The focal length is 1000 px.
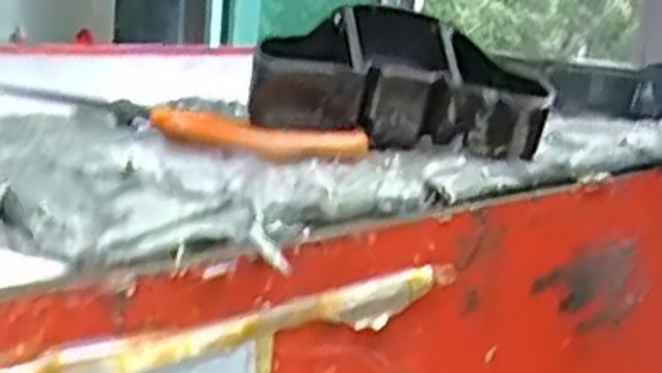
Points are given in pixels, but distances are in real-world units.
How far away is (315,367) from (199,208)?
8.0 centimetres

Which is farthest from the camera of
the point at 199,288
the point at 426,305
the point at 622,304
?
the point at 622,304

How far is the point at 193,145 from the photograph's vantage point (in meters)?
0.41

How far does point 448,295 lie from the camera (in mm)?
412

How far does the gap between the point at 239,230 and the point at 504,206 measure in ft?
0.47

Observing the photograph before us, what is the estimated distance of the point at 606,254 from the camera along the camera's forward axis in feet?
1.64

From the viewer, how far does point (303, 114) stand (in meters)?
0.43

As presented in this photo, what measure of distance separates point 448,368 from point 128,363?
0.588 ft

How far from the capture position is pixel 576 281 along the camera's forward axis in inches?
19.09

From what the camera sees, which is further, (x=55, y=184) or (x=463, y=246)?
(x=463, y=246)

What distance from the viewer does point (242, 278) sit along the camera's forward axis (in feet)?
1.06

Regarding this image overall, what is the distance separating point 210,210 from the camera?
0.32 m

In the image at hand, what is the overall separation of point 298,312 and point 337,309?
2.1 cm

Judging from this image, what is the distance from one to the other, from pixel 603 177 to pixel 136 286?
0.27 meters

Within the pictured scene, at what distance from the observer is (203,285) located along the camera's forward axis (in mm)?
309

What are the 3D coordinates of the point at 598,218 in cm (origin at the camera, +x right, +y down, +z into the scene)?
(13.0, 1.6, 48.4)

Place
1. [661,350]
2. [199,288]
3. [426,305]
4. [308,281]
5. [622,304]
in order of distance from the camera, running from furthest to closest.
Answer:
[661,350] > [622,304] > [426,305] > [308,281] > [199,288]

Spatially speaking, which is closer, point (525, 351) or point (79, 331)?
point (79, 331)

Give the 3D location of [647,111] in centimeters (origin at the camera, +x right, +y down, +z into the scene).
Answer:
(19.1, -4.5, 60.3)

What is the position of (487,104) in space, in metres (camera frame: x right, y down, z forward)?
(0.067, -0.035, 0.427)

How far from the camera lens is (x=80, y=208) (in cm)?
31.5

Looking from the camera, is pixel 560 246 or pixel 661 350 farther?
pixel 661 350
